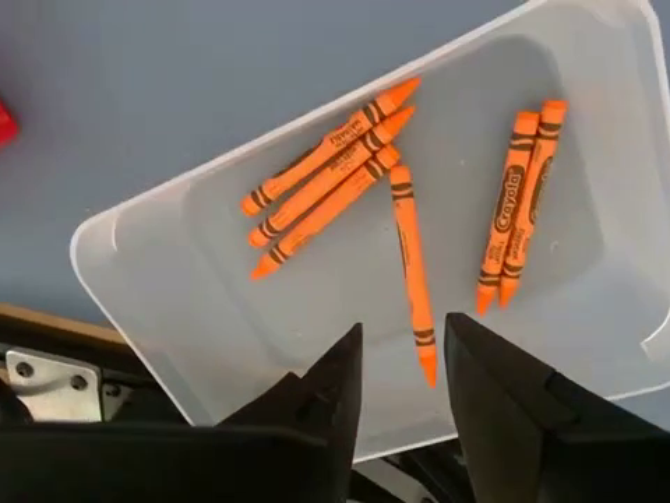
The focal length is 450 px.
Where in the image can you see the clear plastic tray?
(626,154)

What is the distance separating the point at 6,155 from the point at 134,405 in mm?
136

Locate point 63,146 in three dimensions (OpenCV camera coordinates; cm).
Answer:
(-12.6, -4.9, 21.3)

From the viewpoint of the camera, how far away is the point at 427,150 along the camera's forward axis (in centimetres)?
18.8

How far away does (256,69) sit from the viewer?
187mm

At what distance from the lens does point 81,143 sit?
21.2 cm

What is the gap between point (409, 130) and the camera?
0.610 feet

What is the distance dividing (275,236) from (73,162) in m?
0.102

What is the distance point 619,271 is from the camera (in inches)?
8.01

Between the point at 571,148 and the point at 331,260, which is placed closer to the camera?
the point at 571,148

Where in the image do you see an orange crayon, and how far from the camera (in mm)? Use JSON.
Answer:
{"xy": [412, 275], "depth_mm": 193}

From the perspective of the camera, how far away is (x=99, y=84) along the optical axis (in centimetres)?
19.8

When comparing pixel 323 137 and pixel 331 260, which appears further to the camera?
pixel 331 260

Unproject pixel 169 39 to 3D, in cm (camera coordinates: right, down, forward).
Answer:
(-6.7, -8.6, 18.7)

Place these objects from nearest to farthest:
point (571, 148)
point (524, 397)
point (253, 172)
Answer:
point (524, 397) < point (571, 148) < point (253, 172)

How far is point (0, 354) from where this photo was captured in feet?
0.818

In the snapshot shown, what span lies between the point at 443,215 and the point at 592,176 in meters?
0.064

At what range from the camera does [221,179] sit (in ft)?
0.682

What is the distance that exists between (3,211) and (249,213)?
13.2cm
